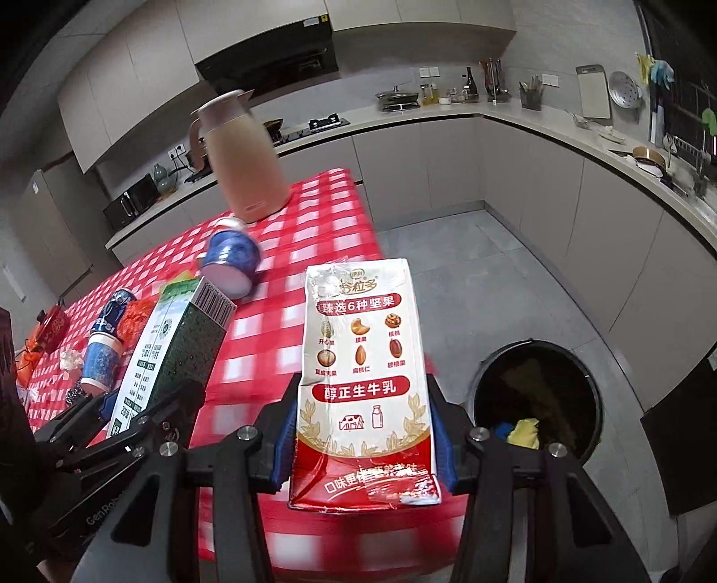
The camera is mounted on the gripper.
Can you tell how far the round black trash bin at (538, 395) is from the camera? No need to be exact. Answer: Roughly 46cm from the viewpoint.
Distance of the red-and-white nut milk carton at (363, 376) from the lens? No need to be exact. Answer: 10cm from the camera.
Next: point (214, 385) or point (222, 152), which is closer to the camera? Answer: Point (214, 385) is closer to the camera.
is the camera less than 400cm away from point (275, 88)
Write 1 for yes and 0 for no. Answer: 1
Point (275, 373) is how far from the camera? No need to be exact. Answer: The depth is 24cm.
Give an estimate of the distance between point (370, 191) and the round black trash bin at (538, 395). No need to be exact. Answer: Looks like 161cm.
Depth to point (186, 194), please. No need to be exact. Answer: 148cm from the camera.
Less than 80cm between the lens and point (127, 257)? Write 1 for yes and 0 for no. Answer: 0
